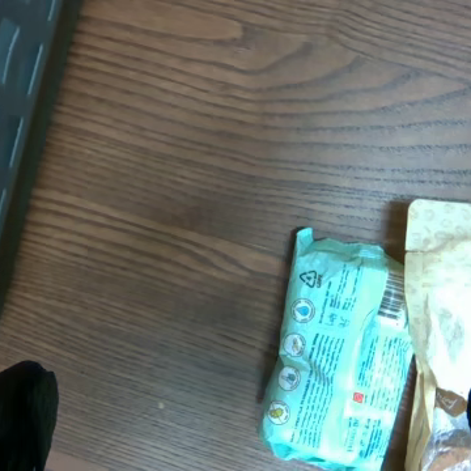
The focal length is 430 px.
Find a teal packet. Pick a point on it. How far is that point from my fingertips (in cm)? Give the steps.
Where the fingertips would meet: pixel (252, 387), depth ≈ 9.5 cm
Teal packet: pixel (338, 381), depth ≈ 22.6 cm
Forward = object depth − fingertip depth = 22.6 − 9.5 = 13.1 cm
Right of the fingertips ≈ 4.4 cm
Down from the fingertips ≈ 4.3 cm
Total distance = √(forward² + right² + down²) = √(13.1² + 4.4² + 4.3²) = 14.5 cm
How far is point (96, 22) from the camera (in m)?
0.25
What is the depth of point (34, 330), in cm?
26.5
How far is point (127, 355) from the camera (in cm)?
26.2
